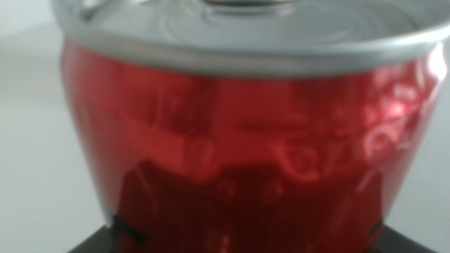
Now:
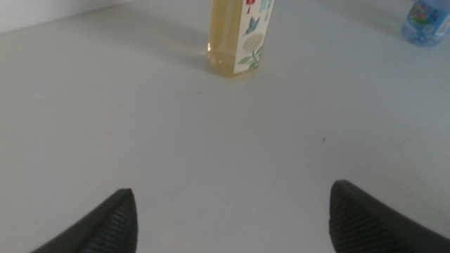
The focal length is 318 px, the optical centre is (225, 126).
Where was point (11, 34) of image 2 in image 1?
out of view
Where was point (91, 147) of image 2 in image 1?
out of view
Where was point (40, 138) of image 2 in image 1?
out of view
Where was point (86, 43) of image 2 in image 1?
out of view
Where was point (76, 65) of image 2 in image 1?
out of view
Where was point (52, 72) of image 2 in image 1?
out of view
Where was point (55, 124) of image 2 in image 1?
out of view
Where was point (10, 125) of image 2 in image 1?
out of view
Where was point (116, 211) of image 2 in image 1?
on the gripper
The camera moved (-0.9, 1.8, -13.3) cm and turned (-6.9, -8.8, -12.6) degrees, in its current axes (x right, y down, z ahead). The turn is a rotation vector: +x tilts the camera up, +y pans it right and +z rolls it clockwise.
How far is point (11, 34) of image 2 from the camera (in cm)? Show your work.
In image 1: out of view, so can't triangulate
Depth: about 41.9 cm
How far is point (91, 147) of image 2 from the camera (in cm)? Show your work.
In image 1: out of view, so can't triangulate
Depth: about 32.4 cm
